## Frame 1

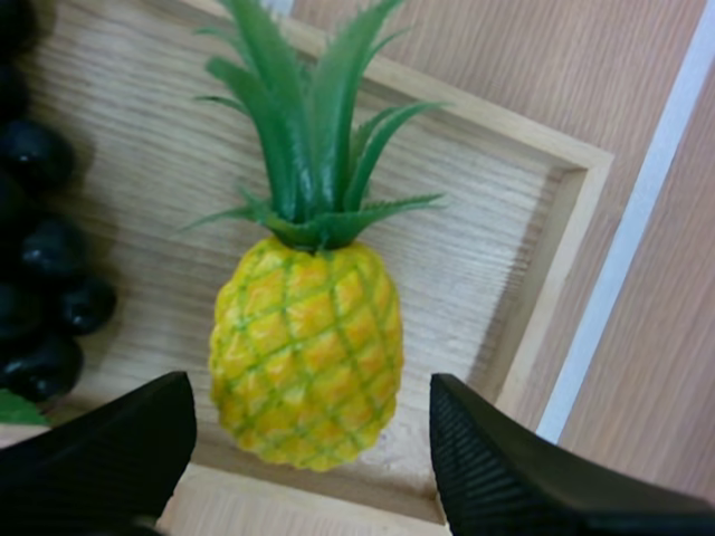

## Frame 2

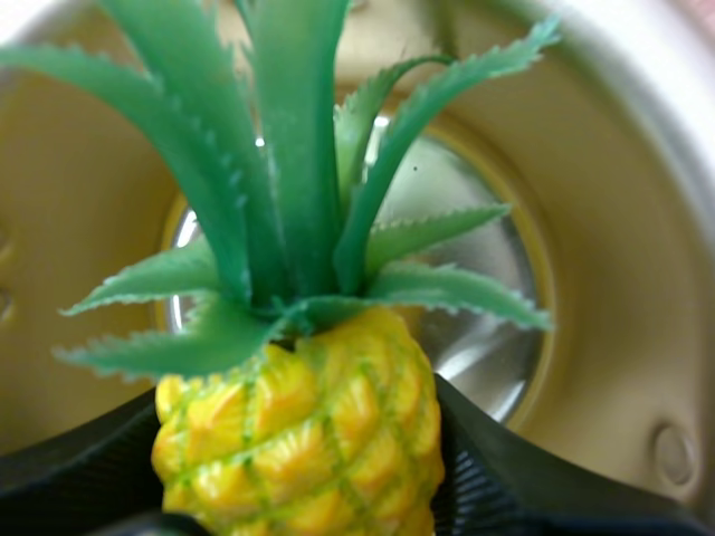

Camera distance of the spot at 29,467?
about 6.7 cm

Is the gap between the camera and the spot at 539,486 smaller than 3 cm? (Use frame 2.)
no

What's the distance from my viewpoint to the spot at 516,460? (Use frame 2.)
about 7.0 cm

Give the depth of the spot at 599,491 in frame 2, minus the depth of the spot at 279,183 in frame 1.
-4.8 cm

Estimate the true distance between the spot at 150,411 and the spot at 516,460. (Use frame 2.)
about 7.0 cm

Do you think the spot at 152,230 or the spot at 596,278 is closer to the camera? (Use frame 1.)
the spot at 152,230

